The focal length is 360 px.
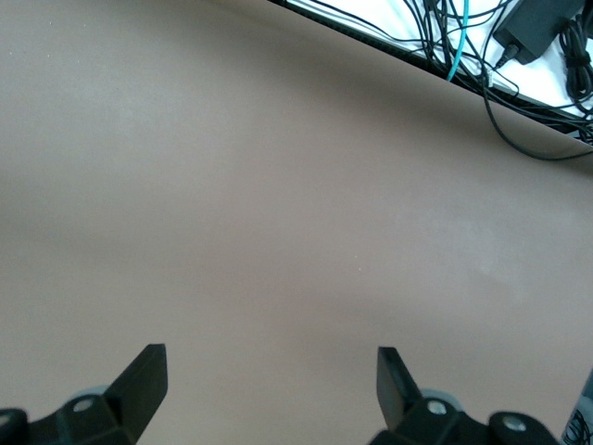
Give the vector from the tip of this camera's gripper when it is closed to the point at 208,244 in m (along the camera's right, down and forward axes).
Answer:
(-0.141, -0.026, 0.436)

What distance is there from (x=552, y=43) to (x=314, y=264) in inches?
22.18

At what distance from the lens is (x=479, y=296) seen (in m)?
0.646

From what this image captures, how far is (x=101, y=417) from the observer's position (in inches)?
4.03

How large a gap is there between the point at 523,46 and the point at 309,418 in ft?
2.407

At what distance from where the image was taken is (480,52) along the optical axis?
607 millimetres

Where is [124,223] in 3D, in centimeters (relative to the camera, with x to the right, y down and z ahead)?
(-28.6, 0.0, 58.6)

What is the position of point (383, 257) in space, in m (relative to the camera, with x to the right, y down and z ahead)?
(0.147, 0.058, 0.626)

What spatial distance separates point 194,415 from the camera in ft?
2.031

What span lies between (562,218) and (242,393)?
2.154 ft

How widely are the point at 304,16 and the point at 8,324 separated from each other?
2.302 ft

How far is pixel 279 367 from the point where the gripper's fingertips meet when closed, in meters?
0.500

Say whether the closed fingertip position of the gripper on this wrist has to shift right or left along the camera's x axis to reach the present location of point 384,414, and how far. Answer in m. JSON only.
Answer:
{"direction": "right", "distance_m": 0.043}

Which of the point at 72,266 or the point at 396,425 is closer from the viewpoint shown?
the point at 396,425

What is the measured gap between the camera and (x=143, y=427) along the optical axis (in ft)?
0.417

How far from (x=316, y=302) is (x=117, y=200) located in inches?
14.68

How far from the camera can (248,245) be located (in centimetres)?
60.5

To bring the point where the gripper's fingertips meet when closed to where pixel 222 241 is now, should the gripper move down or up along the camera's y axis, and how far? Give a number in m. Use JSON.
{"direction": "up", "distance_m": 0.030}

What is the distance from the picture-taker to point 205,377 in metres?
0.616

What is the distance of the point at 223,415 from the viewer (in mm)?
623

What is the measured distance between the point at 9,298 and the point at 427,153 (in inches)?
29.00

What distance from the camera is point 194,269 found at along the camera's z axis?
0.601 m

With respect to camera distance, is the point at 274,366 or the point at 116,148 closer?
the point at 116,148

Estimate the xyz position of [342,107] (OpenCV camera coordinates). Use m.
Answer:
(0.073, -0.196, 0.600)
